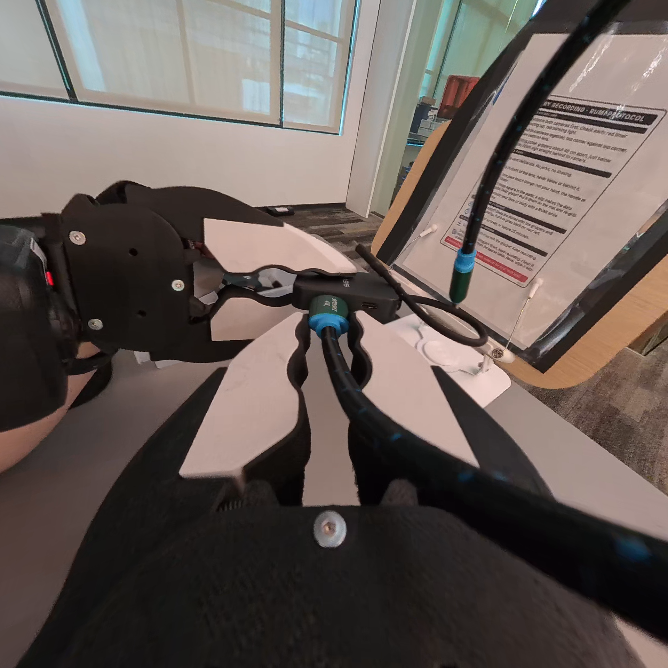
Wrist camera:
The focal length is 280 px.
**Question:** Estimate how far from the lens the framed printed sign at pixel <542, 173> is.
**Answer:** 31.0 cm.

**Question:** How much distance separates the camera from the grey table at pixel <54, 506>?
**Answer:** 26.7 cm.

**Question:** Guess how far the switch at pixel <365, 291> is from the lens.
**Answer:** 16.2 cm.

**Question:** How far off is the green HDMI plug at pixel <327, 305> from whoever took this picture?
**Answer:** 14.4 cm.

